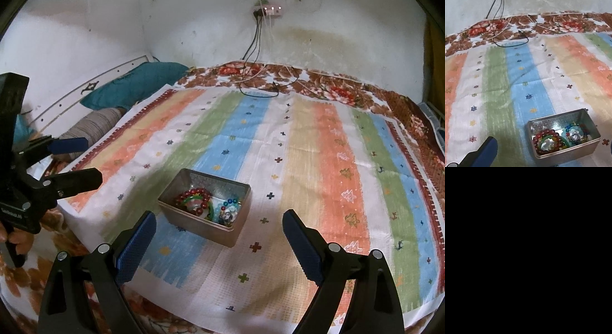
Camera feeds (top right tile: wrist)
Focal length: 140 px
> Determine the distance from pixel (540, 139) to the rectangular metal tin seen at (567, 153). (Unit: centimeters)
8.9
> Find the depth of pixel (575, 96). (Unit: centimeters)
43.2
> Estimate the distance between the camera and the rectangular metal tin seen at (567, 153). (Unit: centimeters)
24.5
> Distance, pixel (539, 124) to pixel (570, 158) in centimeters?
10.6
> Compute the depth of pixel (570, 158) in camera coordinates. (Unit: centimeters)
26.3
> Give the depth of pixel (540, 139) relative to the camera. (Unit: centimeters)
32.0
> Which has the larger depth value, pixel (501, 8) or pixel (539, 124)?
pixel (501, 8)
